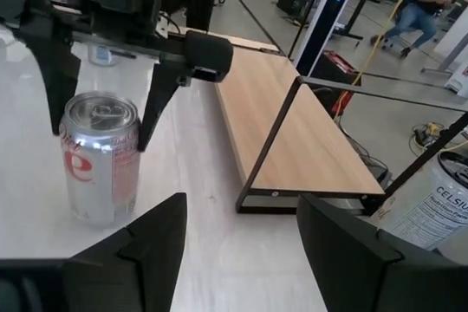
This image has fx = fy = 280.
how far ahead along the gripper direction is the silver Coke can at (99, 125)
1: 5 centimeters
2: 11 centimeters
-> 2
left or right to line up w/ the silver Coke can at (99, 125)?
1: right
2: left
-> 2
